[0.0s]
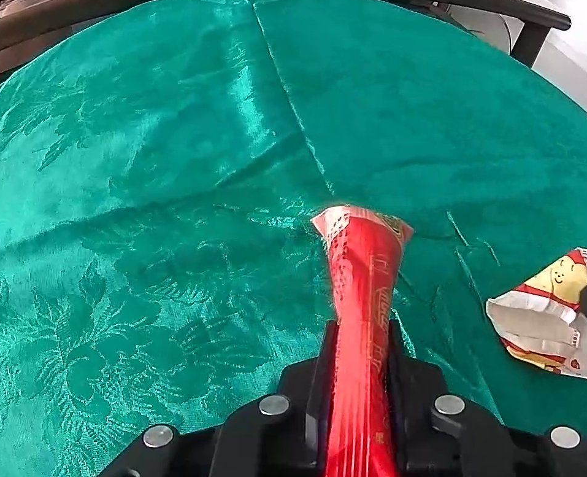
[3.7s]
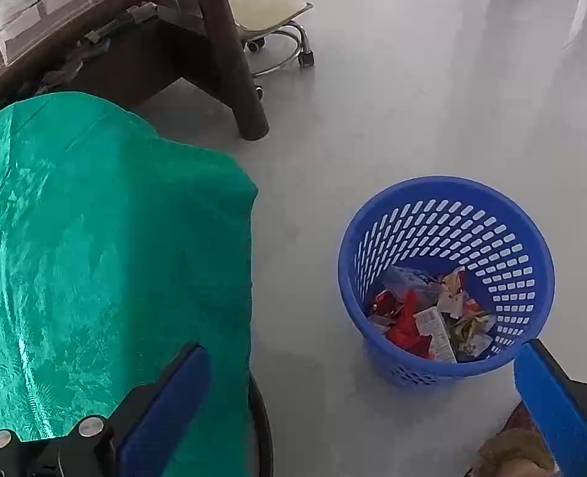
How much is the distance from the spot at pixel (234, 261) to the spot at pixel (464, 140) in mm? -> 746
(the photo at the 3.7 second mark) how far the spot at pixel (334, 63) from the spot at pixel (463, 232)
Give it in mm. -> 786
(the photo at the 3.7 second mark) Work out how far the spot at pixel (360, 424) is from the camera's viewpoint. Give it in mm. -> 537
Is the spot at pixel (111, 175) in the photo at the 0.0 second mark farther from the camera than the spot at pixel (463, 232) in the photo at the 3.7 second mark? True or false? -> false
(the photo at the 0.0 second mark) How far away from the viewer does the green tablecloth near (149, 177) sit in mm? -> 189
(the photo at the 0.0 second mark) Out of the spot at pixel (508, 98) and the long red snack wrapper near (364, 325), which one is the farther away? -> spot at pixel (508, 98)
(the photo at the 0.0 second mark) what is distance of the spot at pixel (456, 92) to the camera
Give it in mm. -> 278
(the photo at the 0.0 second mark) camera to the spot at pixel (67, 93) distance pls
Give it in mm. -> 233
